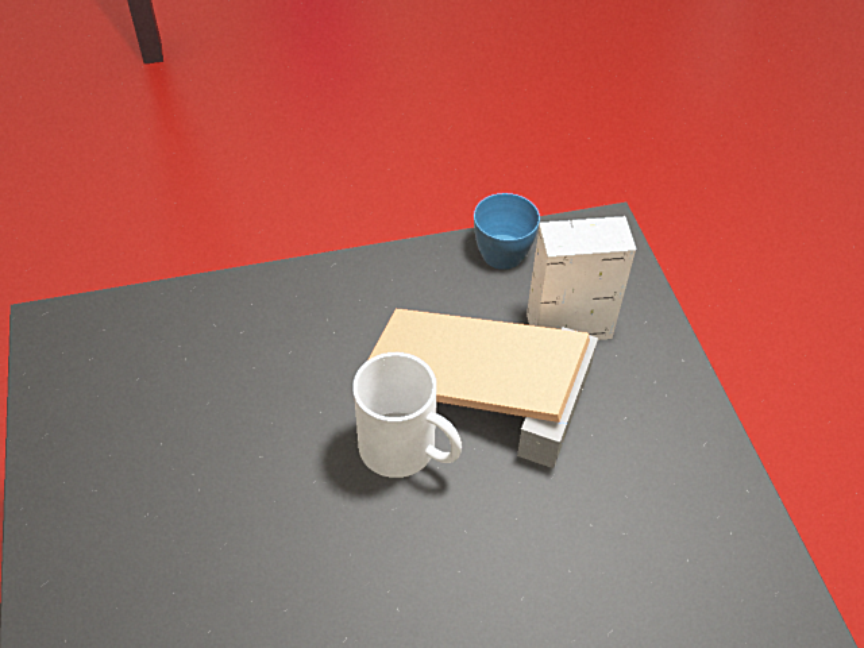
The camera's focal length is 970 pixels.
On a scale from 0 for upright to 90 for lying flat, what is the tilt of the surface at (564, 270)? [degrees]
0
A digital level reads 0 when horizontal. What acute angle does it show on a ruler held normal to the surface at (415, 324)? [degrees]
74
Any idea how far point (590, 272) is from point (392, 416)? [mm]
254
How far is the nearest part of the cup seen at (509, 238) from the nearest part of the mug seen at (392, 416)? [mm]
215
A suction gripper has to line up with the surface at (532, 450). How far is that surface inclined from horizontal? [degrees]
90
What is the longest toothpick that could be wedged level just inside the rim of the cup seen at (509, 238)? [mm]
73
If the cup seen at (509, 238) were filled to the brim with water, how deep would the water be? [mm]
58
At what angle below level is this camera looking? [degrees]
52
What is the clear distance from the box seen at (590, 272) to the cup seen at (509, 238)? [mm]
57
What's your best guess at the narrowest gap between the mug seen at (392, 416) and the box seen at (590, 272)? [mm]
159
